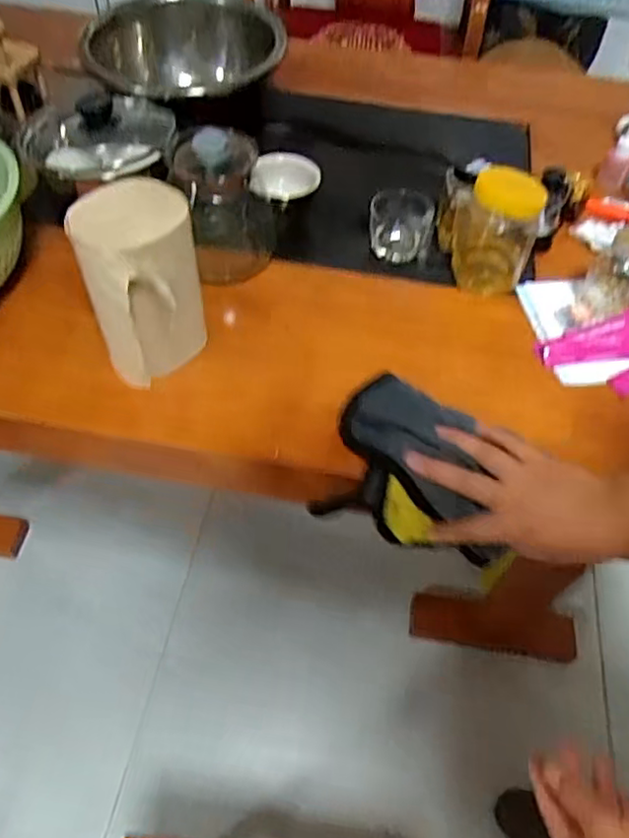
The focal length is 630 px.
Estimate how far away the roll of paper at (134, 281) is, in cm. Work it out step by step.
Edge pixels: (113, 181), (180, 368)
Real size: about 17.3 cm
Apparent size = sqrt((180 - 113)^2 + (368 - 181)^2) = 199 px
Depth = focal length * real size / apparent size = 630 * 17.3 / 199 = 54.8 cm
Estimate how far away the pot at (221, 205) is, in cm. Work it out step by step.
Edge pixels: (203, 126), (244, 280)
Real size: about 16.3 cm
Apparent size = sqrt((244 - 203)^2 + (280 - 126)^2) = 159 px
Depth = focal length * real size / apparent size = 630 * 16.3 / 159 = 64.6 cm
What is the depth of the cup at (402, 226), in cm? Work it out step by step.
Edge pixels: (402, 188), (402, 265)
Real size: about 8.6 cm
Apparent size = 265 - 188 = 77 px
Depth = focal length * real size / apparent size = 630 * 8.6 / 77 = 70.4 cm
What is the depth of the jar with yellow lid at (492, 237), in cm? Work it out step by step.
Edge pixels: (498, 165), (498, 294)
Real size: about 13.6 cm
Apparent size = 294 - 165 = 129 px
Depth = focal length * real size / apparent size = 630 * 13.6 / 129 = 66.4 cm
